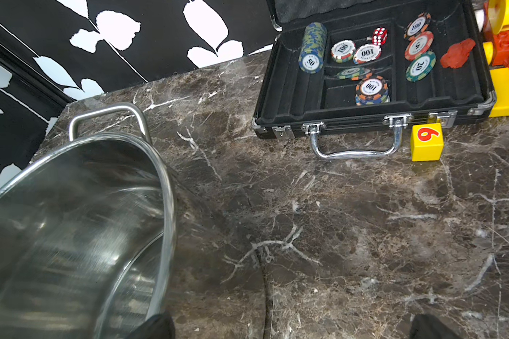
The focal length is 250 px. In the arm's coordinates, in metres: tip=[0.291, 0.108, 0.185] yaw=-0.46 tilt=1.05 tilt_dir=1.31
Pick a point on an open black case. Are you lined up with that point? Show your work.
Open black case: pixel (340, 120)
Where the gripper would land if lowered vertically: (349, 337)
Error right in the image ≈ 0.021 m, after correcting for the viewing angle (in raw pixels, the point is left of the landing spot)
Error up in the image ≈ 0.215 m
Image right, in the arm's axes = (cos(yaw), sin(yaw)) = (cos(-0.46), sin(-0.46)) = (0.896, -0.444)
Image up, in the arm's axes = (-sin(yaw), cos(yaw)) = (0.444, 0.896)
Move = error right × image right + error up × image up = 0.021 × (0.896, -0.444) + 0.215 × (0.444, 0.896) = (0.114, 0.183) m
Target = tip + move = (0.291, 0.108) + (0.114, 0.183) = (0.405, 0.291) m
Length of the move = √(0.114² + 0.183²) = 0.216 m
Lined up (within 0.02 m)? 0.216 ≥ 0.02, so no
